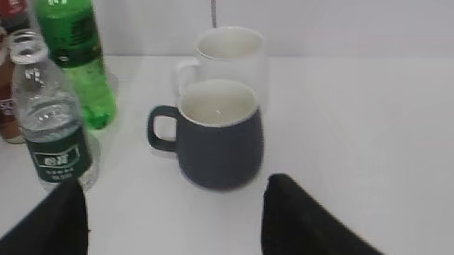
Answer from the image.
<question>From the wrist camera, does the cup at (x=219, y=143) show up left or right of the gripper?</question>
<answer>right</answer>
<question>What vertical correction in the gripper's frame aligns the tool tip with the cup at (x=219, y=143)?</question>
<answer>down: 0.111m</answer>
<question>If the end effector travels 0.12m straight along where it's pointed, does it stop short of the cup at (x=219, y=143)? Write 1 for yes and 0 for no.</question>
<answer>1</answer>
